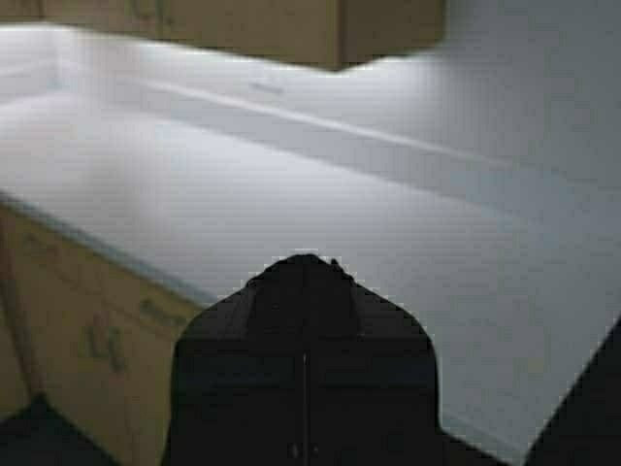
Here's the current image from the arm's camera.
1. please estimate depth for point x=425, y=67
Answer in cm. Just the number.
129.9
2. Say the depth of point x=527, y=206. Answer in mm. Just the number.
1271
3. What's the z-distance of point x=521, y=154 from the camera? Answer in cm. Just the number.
124.0
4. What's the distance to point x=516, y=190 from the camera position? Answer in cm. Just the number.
127.2
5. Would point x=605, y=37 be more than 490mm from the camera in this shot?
Yes.
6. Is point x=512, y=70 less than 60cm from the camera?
No.
